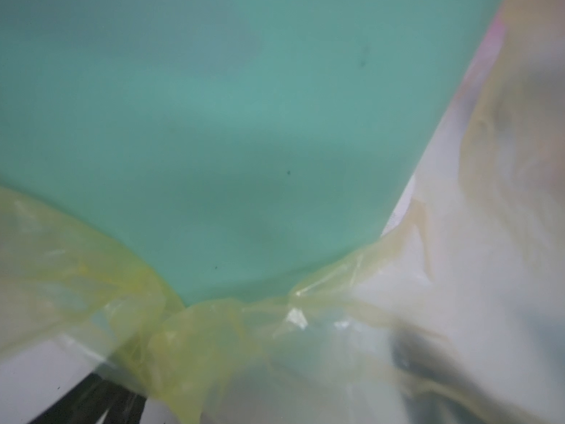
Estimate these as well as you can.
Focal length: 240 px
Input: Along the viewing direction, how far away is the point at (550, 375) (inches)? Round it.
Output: 8 inches
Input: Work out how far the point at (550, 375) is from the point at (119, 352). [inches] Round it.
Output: 13 inches
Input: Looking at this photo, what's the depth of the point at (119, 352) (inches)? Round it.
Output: 7 inches
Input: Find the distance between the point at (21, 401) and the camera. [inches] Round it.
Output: 6 inches
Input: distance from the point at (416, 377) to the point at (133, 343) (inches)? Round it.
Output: 7 inches
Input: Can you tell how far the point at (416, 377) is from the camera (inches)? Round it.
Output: 3 inches
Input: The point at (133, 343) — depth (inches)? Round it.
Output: 7 inches
